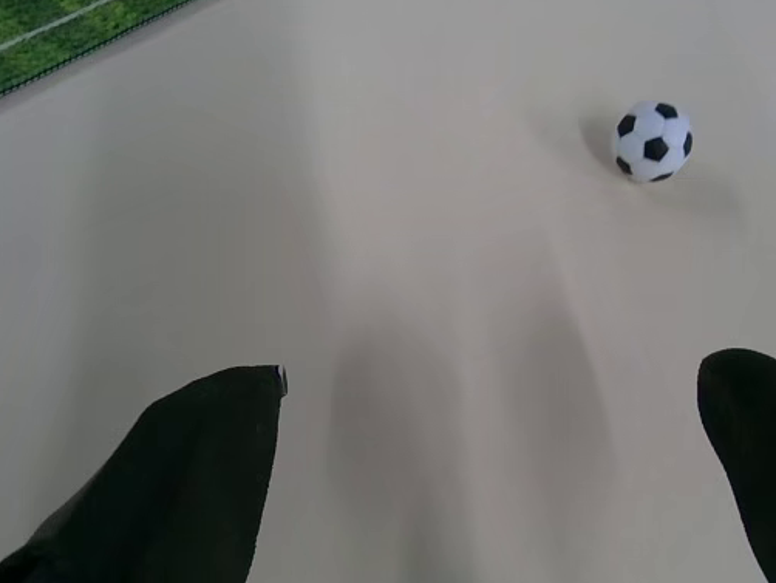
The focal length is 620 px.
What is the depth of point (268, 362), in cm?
13.2
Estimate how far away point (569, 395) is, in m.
0.146
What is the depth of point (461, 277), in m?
0.157
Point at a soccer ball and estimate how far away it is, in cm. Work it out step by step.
Location: (653, 139)
Endpoints: (652, 102), (652, 181)
Size in the image = 181 - 102 = 79 px
True size ~ 2.3 cm
Distance = focal length * true size / size in the image = 620 * 2.3 / 79 = 18.1 cm
